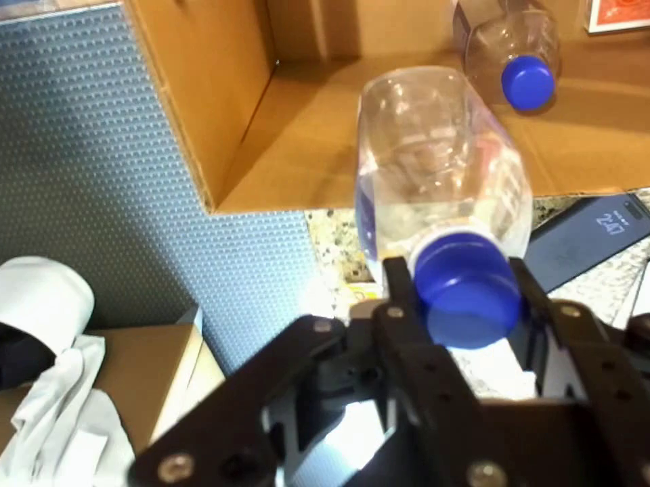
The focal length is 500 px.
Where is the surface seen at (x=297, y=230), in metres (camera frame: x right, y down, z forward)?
(-0.094, -0.046, 1.756)

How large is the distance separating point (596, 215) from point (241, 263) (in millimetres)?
1554

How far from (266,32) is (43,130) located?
54.99 inches

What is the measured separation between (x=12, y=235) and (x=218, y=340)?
0.842 m

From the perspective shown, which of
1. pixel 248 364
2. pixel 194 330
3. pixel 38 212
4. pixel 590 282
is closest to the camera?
pixel 248 364

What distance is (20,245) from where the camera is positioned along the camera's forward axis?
1881 mm

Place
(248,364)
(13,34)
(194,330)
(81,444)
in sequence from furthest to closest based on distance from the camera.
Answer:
1. (194,330)
2. (81,444)
3. (13,34)
4. (248,364)

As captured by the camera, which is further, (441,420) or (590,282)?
(590,282)

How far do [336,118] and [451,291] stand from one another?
26.4cm

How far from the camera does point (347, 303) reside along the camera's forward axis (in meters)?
0.534

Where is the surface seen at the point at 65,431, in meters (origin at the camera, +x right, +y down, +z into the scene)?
(-0.810, 0.592, 1.632)

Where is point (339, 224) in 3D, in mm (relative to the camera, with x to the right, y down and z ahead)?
(14, -18, 476)

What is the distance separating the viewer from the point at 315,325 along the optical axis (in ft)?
0.394

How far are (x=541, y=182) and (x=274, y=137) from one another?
0.184 meters

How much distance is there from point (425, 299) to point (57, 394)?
189.0 cm

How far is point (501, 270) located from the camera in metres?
0.136

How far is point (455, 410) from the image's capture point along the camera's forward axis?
8.4cm

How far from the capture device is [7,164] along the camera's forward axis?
1660mm

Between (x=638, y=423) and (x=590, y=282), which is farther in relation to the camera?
(x=590, y=282)

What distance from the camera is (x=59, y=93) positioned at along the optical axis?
1494mm

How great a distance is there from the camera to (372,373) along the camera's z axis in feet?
0.394

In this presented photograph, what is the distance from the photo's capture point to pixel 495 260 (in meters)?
0.139

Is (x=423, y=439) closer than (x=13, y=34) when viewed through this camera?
Yes
